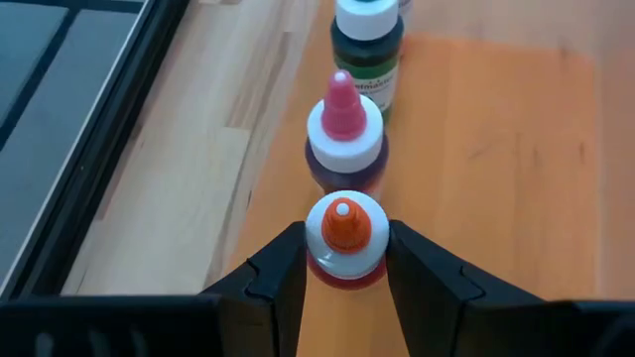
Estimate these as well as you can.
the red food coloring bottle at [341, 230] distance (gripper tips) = 1.9 centimetres.
